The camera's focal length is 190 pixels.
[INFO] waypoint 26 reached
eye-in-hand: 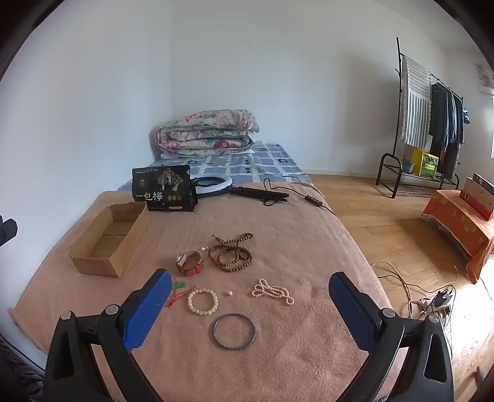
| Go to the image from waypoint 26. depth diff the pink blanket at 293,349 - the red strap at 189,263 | -17 centimetres |
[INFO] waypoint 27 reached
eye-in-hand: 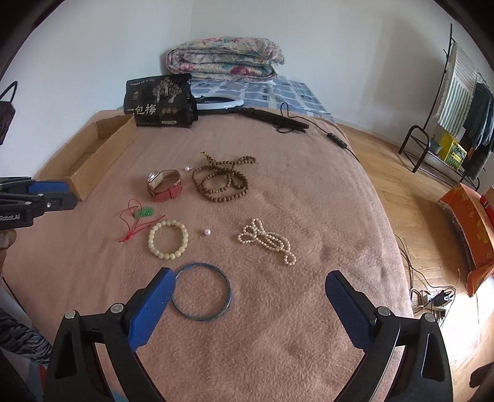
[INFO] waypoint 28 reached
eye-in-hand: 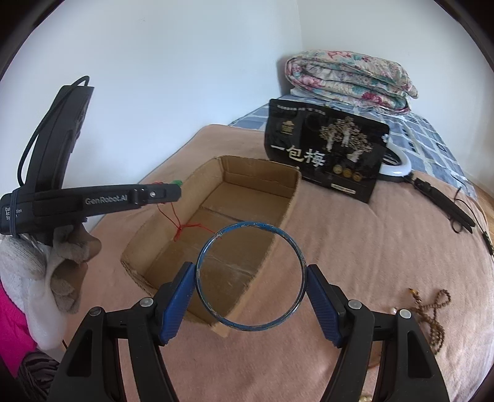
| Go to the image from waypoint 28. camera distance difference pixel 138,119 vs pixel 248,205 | 5 centimetres |
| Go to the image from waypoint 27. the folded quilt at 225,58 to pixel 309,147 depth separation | 44 centimetres |
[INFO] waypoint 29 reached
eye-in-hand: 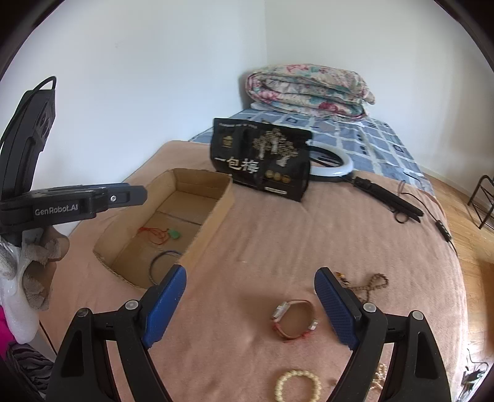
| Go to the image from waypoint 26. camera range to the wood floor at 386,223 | 111 centimetres |
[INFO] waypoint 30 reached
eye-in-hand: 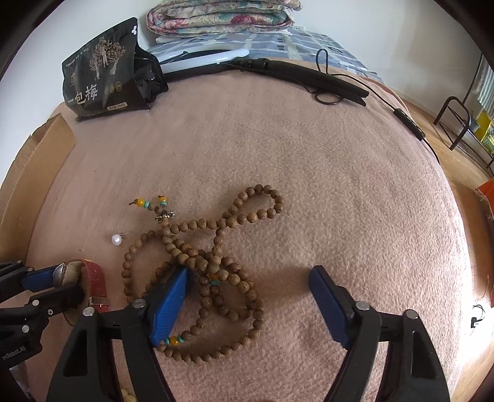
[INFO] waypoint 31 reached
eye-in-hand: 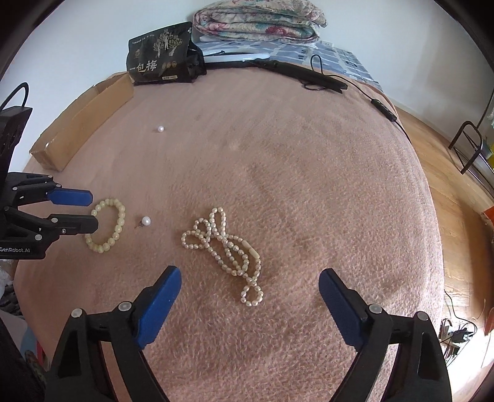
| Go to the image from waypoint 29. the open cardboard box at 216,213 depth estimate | 31 centimetres |
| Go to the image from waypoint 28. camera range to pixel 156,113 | 42 centimetres |
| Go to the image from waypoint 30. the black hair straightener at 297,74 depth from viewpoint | 23 centimetres |
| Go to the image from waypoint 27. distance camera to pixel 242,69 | 93 centimetres |
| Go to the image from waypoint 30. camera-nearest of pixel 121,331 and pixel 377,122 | pixel 121,331 |
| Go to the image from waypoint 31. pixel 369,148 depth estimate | 21 centimetres |
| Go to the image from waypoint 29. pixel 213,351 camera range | 19 centimetres |
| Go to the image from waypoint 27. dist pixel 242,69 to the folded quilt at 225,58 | 14 centimetres |
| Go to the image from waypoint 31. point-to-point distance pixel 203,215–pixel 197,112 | 18 centimetres |
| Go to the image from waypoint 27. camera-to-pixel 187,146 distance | 39 centimetres |
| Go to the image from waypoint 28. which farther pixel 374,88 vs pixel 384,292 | pixel 374,88 |
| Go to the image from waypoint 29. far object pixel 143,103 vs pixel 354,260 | pixel 143,103 |
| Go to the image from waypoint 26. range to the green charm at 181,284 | 35 centimetres |
